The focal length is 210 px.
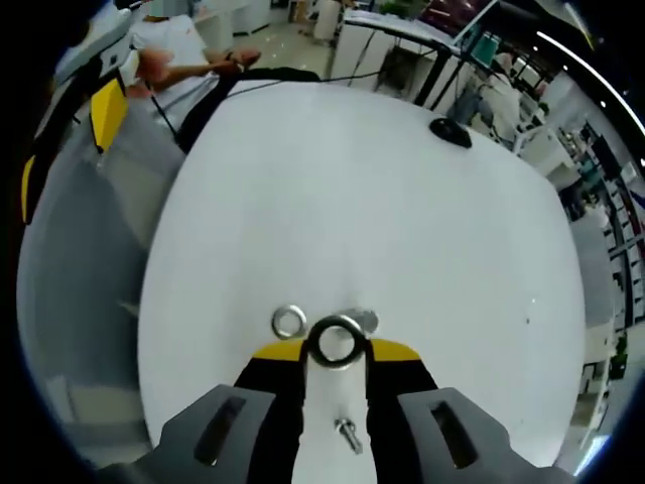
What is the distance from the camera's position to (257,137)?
278mm

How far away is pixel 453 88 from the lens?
4.448ft

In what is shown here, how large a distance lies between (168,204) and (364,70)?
2.10m

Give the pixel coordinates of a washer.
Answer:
(314,342)

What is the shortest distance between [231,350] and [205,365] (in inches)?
1.46

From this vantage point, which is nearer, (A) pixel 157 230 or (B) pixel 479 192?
(A) pixel 157 230

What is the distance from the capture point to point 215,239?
21.6 centimetres

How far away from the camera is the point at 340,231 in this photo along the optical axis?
24.3cm

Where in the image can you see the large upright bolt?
[362, 322]

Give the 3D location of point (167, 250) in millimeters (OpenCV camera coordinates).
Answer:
(-192, 5, 200)

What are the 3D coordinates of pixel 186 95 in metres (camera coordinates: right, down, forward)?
(-0.513, -0.541, 0.488)

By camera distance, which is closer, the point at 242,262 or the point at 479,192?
the point at 242,262

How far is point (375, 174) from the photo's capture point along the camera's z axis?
0.28 meters

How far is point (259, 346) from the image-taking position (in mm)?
186

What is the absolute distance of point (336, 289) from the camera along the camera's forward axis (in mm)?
219

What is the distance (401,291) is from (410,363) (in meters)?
0.15

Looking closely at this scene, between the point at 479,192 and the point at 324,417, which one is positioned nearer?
the point at 324,417

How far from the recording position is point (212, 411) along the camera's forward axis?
1.74 inches

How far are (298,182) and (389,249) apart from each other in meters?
0.14
